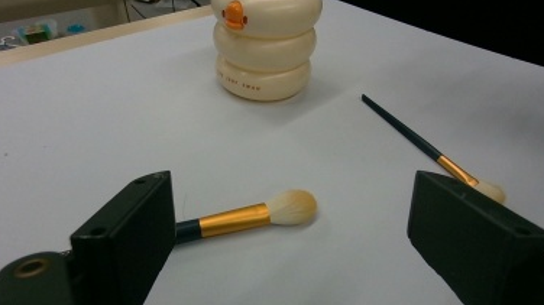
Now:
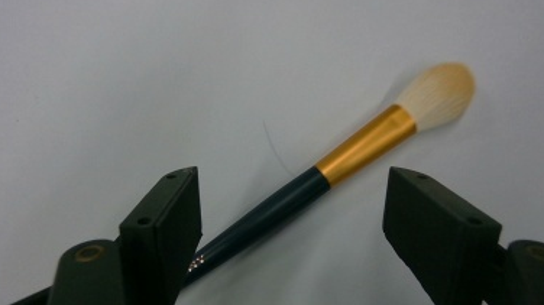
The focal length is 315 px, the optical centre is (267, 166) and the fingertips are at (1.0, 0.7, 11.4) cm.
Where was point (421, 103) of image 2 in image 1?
[276, 204]
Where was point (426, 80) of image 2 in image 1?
[284, 193]
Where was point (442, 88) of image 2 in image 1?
[290, 199]
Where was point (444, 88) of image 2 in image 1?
[291, 199]
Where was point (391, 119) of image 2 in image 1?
[255, 208]
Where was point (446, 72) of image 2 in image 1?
[296, 192]
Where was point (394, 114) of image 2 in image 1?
[258, 206]
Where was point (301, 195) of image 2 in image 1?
[181, 233]
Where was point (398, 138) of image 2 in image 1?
[256, 221]
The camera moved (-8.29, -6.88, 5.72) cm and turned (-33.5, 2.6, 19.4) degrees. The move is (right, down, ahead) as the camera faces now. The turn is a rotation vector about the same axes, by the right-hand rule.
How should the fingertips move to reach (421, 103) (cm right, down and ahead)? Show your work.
Same point in image 1: (276, 204)
Lens distortion: small
Without the rotation = (276, 204) rotated by (33.5, -2.6, -19.4) degrees = (241, 9)
Disparity in x = 241 − 421 = -180 px
Pixels from centre = 241 − 267 = -26 px
Depth = (focal length × move right − pixels from centre × move ahead) ÷ disparity = (315 × (-8.29) − (-26) × 5.72) ÷ (-180) = (-2611.35 − (-148.72)) ÷ (-180) = -2462.63 ÷ (-180) = 13.7 cm
Right of the camera = (x − centre x) × depth ÷ focal length = (421 − 267) × 13.7 ÷ 315 = 6.7 cm
Down from the camera = (y − centre y) × depth ÷ focal length = (103 − 166) × 13.7 ÷ 315 = -2.7 cm
From the fingertips = (right, down, depth) − fingertips = (6.7, -2.7, 13.7) − (1.0, 0.7, 11.4) = (5.7, -3.4, 2.3) cm
Between the fingers? no
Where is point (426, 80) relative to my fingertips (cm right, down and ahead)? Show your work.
Same point in image 1: (284, 193)
Lens distortion: small
Without the rotation = (284, 193) rotated by (33.5, -2.6, -19.4) degrees = (245, -8)
Disparity in x = 245 − 426 = -181 px
Pixels from centre = 245 − 267 = -22 px
Depth = (focal length × move right − pixels from centre × move ahead) ÷ disparity = (315 × (-8.29) − (-22) × 5.72) ÷ (-181) = (-2611.35 − (-125.84)) ÷ (-181) = -2485.51 ÷ (-181) = 13.7 cm
Right of the camera = (x − centre x) × depth ÷ focal length = (426 − 267) × 13.7 ÷ 315 = 6.9 cm
Down from the camera = (y − centre y) × depth ÷ focal length = (80 − 166) × 13.7 ÷ 315 = -3.7 cm
From the fingertips = (right, down, depth) − fingertips = (6.9, -3.7, 13.7) − (1.0, 0.7, 11.4) = (5.9, -4.4, 2.3) cm
Between the fingers? no
